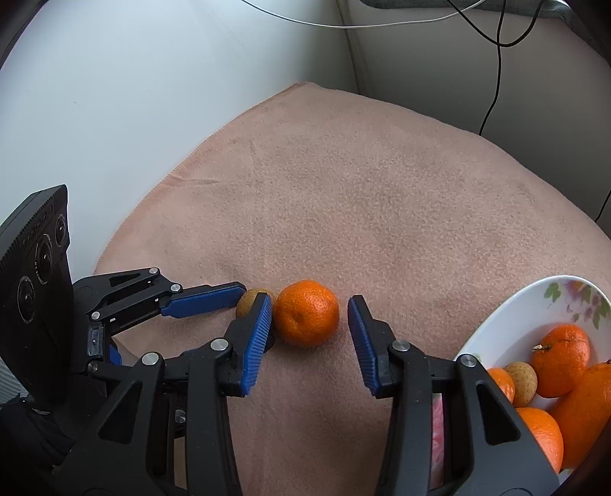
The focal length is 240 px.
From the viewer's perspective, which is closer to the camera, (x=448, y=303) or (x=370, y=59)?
(x=448, y=303)

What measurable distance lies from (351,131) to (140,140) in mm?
245

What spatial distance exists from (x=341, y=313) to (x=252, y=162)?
6.95 inches

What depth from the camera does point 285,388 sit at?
118 mm

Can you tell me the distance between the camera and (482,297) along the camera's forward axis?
0.110 m

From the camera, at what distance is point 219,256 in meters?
0.181

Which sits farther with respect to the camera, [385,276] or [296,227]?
[296,227]

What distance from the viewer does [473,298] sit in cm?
11.2

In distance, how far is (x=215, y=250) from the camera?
18.6cm

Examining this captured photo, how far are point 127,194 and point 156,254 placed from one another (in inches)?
4.27

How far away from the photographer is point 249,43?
0.225m

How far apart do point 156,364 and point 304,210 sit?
5.74 inches

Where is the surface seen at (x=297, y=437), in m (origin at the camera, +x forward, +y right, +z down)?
(0.099, -0.006, 0.113)

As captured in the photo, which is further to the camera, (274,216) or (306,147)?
(306,147)

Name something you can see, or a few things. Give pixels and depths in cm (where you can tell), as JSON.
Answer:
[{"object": "brown fruit", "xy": [250, 301]}, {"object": "tangerine", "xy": [306, 313], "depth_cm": 11.3}, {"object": "white flowered bowl", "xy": [535, 301]}, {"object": "white wall", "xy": [115, 115]}]

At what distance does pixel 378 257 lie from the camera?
0.479 feet

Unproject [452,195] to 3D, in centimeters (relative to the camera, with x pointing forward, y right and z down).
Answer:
(14.8, 10.8, -3.4)

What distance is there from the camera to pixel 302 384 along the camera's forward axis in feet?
0.385
